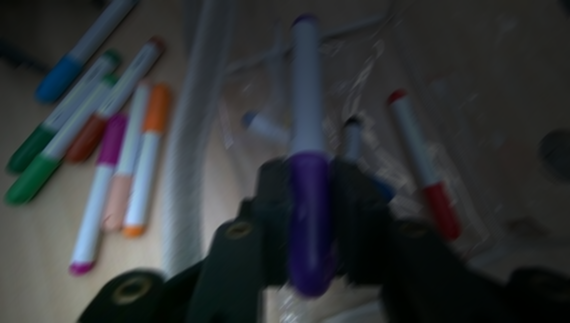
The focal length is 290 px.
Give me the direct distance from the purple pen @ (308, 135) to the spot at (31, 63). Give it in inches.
Straight line: 10.9 inches.

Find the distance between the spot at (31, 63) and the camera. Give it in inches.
10.1 inches.

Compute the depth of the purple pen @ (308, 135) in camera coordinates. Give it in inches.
Its depth is about 4.9 inches.

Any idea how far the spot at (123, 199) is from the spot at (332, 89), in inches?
8.2 inches or so.

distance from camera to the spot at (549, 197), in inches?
Roughly 10.2 inches from the viewpoint.

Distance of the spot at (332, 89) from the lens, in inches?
The spot at (332, 89) sits about 10.9 inches away.

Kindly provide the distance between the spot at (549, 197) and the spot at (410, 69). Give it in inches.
Roughly 6.6 inches.

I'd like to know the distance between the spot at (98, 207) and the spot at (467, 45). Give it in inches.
I get 14.6 inches.

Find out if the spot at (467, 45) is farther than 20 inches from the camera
no

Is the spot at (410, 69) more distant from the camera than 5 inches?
yes

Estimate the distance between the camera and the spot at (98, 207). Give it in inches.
It's 9.4 inches away.

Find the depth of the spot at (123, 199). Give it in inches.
Its depth is about 9.5 inches.

